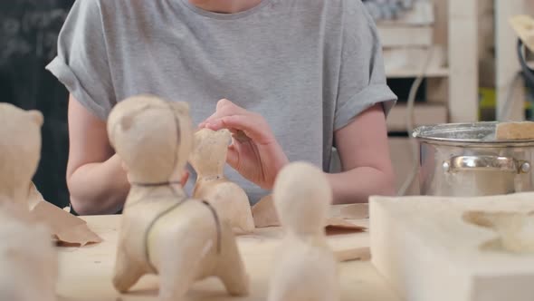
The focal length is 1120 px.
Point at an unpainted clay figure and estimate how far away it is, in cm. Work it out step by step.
Position in the image: (217, 180)
Endpoints: (198, 131), (242, 233)
Apparent size = sqrt((242 - 198)^2 + (233 - 131)^2) = 111 px
True size ≈ 15.5 cm
Distance = focal length * true size / apparent size = 1120 * 15.5 / 111 = 156.4 cm
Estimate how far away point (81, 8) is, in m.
2.09
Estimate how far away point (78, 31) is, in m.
2.08
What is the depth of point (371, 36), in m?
2.20
